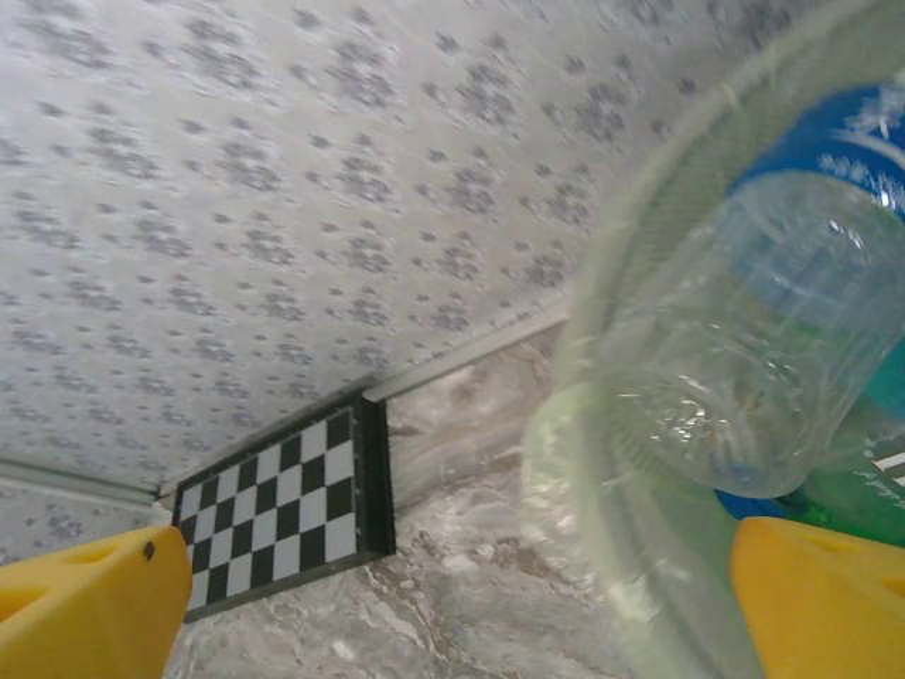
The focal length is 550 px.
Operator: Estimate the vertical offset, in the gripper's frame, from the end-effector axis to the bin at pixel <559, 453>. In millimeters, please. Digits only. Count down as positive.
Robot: 36
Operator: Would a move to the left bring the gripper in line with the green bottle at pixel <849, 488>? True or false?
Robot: False.
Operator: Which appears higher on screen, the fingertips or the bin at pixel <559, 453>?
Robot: The bin at pixel <559, 453>.
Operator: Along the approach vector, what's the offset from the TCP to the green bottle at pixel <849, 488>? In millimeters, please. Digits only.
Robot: 62
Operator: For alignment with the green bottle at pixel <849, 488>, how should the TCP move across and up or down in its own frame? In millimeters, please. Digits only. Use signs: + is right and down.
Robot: 120, 41
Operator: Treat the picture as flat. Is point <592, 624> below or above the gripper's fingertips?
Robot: Below.
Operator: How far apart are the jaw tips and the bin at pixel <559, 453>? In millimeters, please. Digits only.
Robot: 89
